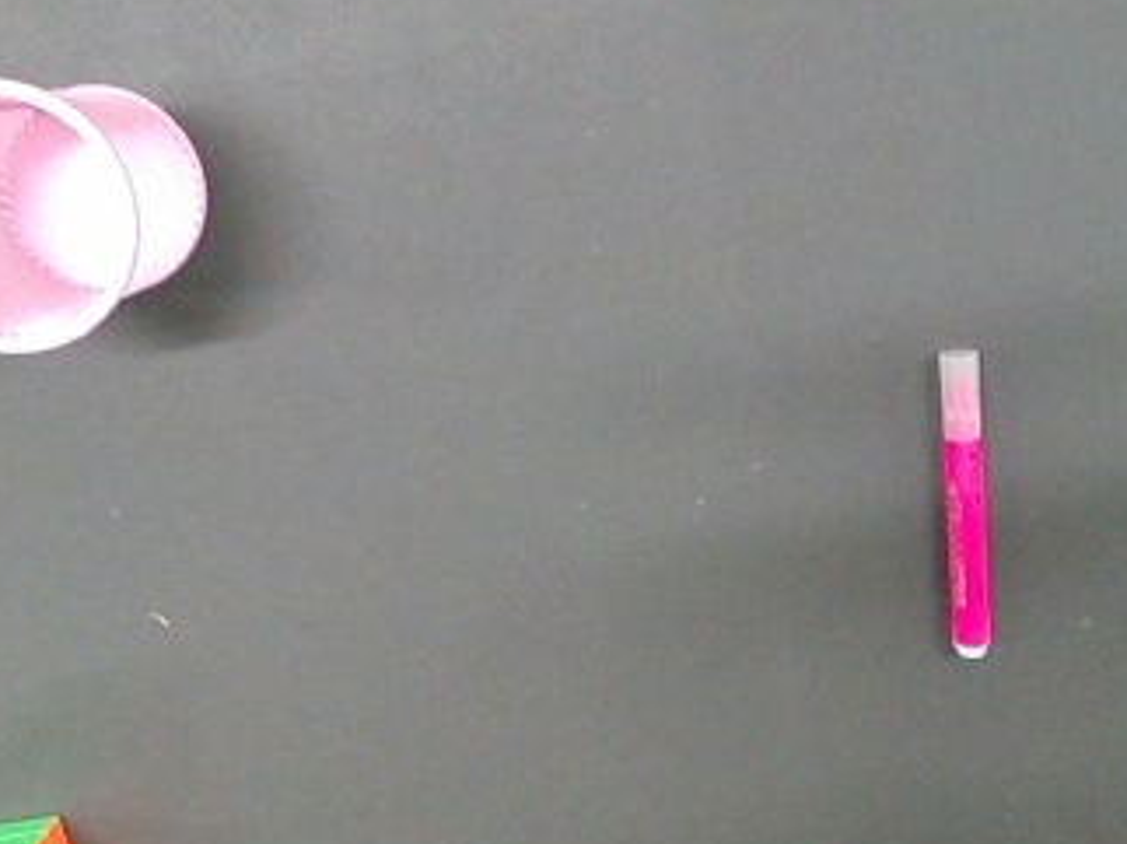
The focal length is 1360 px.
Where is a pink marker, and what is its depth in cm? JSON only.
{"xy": [957, 369], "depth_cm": 55.1}
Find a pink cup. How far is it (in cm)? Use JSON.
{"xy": [26, 204], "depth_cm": 53.2}
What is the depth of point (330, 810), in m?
0.621
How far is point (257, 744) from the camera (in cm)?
61.2
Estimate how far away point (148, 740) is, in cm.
61.2
